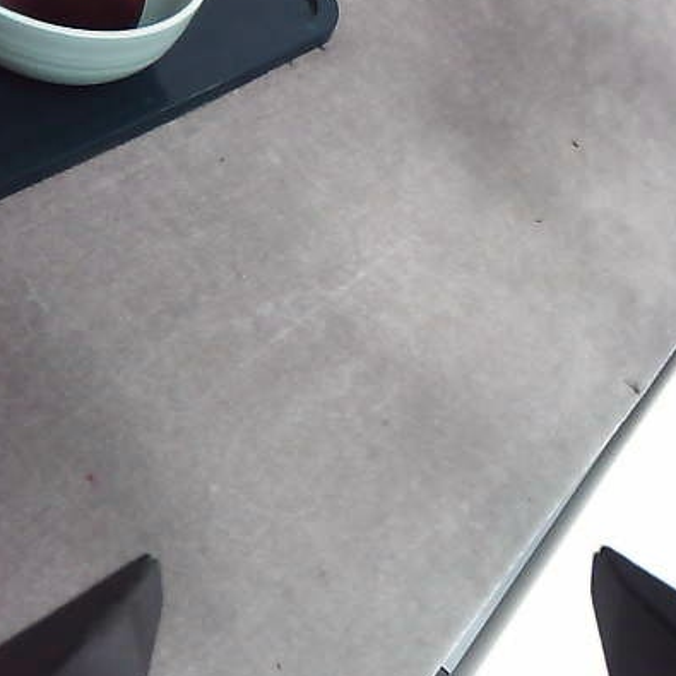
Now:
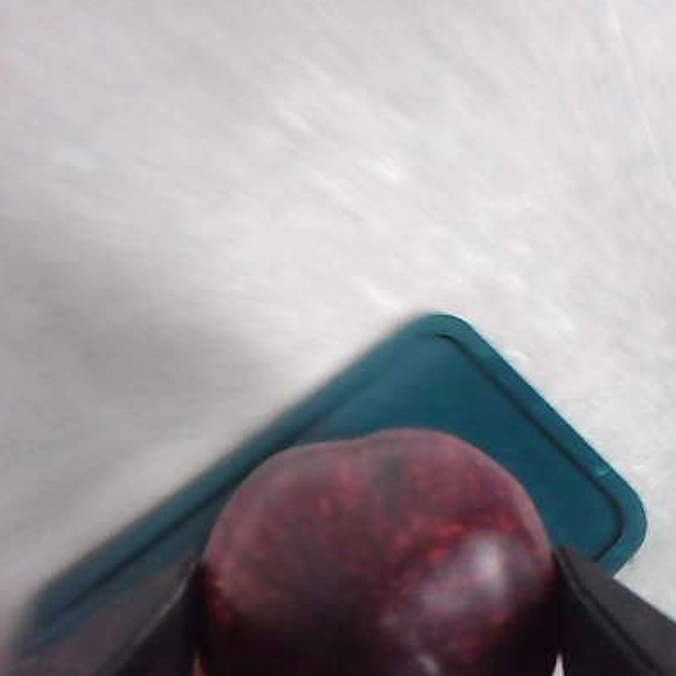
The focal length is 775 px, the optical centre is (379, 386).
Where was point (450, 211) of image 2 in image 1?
out of view
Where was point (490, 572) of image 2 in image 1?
out of view
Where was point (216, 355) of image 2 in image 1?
out of view
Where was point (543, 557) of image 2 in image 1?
on the gripper
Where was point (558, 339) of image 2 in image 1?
out of view
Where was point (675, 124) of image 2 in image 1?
out of view
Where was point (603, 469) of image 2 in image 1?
out of view
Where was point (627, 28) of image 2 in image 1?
out of view
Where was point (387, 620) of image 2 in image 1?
out of view
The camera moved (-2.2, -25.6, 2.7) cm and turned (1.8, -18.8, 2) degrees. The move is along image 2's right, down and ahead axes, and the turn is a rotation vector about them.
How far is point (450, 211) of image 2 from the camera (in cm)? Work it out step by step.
Match in image 1: out of view, so can't triangulate
Depth by eye ≈ 45.8 cm
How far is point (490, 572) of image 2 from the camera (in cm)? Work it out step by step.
Match in image 1: out of view, so can't triangulate
Depth by eye ≈ 11.0 cm
